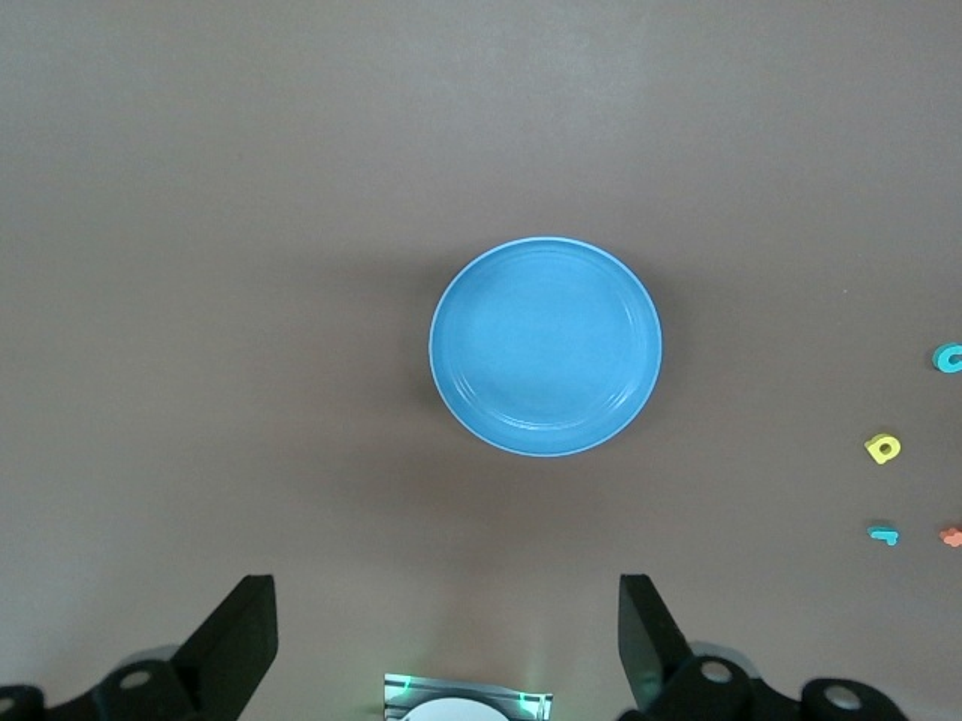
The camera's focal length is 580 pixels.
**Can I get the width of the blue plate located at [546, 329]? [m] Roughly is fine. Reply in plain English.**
For the blue plate located at [546, 329], the width is 0.20 meters.

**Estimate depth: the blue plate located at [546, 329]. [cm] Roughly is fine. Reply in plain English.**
From where the picture was taken, the blue plate located at [546, 329] is about 51 centimeters away.

